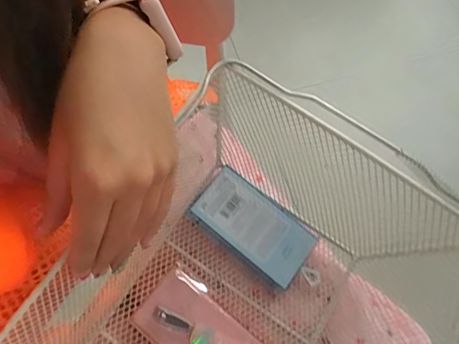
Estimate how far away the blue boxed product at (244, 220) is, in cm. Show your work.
Endpoints: (205, 187), (302, 266)
Real span ≈ 12.6 cm
Span in pixels = √((302 − 205)² + (266 − 187)²) = 125 px
Focal length ≈ 380 px
Distance = focal length × real span / span in pixels = 380 × 12.6 / 125 = 38.3 cm
